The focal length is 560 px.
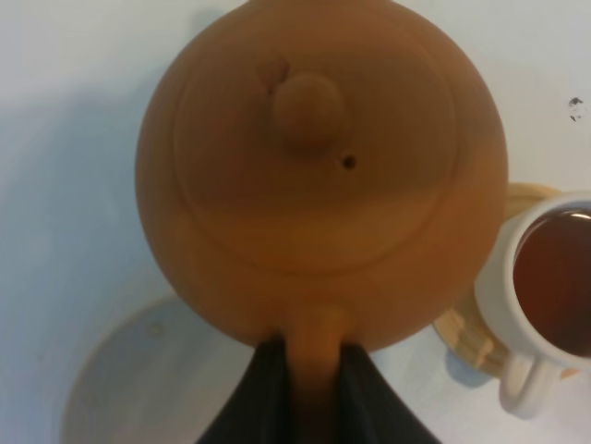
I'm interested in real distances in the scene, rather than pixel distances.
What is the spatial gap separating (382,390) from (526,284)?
12.0 cm

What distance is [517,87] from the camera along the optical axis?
220 millimetres

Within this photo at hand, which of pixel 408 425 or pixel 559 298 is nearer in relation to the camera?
pixel 408 425

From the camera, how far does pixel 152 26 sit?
8.92 inches

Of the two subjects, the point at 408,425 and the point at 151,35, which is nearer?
the point at 408,425

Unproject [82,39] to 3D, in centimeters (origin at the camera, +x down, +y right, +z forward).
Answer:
(-7.1, -8.5, 22.8)

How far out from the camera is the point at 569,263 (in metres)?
0.183

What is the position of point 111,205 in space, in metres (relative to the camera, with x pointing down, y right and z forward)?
(-0.005, -0.071, 0.218)

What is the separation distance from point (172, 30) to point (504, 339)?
16.8cm

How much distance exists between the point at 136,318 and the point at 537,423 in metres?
0.145

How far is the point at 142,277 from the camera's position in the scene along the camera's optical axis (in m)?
0.208

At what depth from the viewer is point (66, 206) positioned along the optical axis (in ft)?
0.723

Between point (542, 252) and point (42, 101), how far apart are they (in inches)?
7.64

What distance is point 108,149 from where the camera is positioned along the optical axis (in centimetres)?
22.0

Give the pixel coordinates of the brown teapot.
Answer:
(319,166)

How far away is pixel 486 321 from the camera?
0.191 m

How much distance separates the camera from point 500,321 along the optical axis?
0.181 meters
